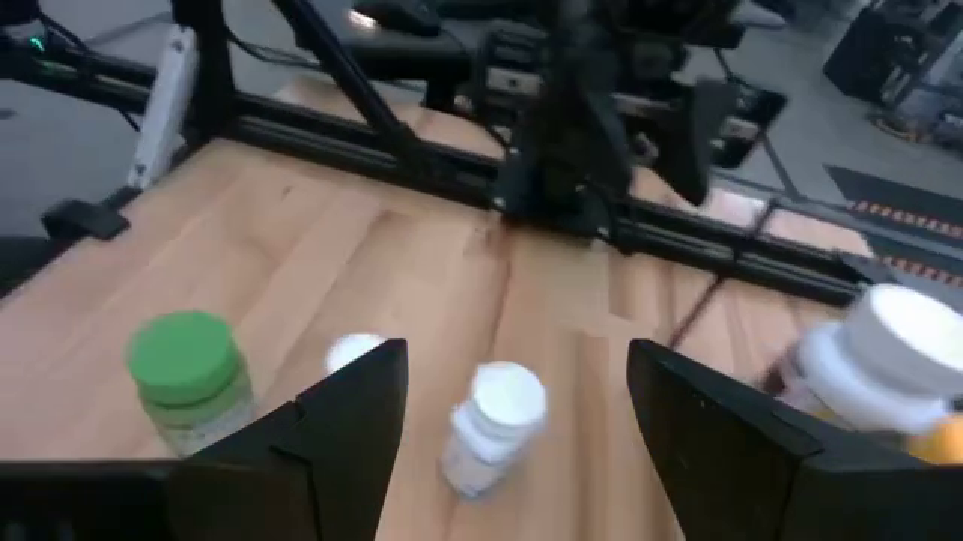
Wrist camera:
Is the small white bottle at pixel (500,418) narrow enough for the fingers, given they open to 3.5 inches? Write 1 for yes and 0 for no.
1
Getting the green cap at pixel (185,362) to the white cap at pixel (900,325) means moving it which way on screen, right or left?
right
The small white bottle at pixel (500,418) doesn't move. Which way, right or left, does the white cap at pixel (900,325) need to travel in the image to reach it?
left
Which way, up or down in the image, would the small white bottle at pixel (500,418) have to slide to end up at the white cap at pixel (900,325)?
up
